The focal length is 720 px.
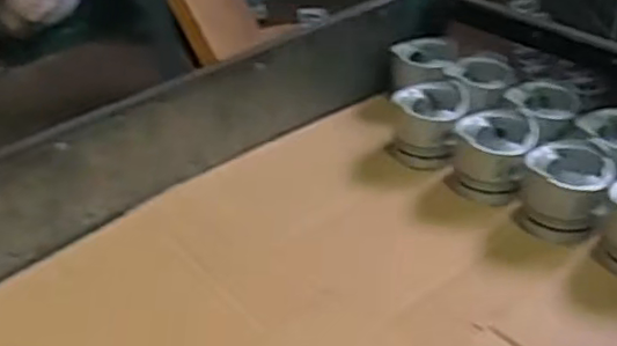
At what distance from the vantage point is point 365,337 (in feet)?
2.567

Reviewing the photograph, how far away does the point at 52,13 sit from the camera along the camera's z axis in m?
2.452

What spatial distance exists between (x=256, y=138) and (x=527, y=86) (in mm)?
403

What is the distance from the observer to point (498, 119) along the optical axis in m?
0.964

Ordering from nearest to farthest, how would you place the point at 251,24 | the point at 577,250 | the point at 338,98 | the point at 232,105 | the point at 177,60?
the point at 577,250 → the point at 232,105 → the point at 338,98 → the point at 177,60 → the point at 251,24

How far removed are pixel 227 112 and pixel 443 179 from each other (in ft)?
1.054

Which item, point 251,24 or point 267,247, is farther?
point 251,24

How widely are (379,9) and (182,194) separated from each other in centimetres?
42.8

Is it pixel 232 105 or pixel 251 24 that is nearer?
pixel 232 105

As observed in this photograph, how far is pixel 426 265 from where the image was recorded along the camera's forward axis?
897 mm

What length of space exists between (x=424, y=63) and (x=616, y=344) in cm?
54.8

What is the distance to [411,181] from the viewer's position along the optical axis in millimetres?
1015

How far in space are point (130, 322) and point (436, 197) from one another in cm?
43.8

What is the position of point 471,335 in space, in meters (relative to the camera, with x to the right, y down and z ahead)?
(0.177, 0.176, 0.772)

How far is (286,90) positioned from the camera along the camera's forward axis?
1.094 m

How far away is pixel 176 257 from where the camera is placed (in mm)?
963

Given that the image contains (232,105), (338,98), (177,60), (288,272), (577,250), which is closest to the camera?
(577,250)

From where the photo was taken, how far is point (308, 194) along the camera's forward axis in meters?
1.018

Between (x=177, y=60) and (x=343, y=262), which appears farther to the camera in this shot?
(x=177, y=60)

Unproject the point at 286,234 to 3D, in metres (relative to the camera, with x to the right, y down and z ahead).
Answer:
(-0.030, 0.083, 0.974)

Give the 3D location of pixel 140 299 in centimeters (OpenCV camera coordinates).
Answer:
(-21.7, 16.3, 93.8)

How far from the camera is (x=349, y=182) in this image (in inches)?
40.56

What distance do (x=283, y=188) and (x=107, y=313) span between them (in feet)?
0.945
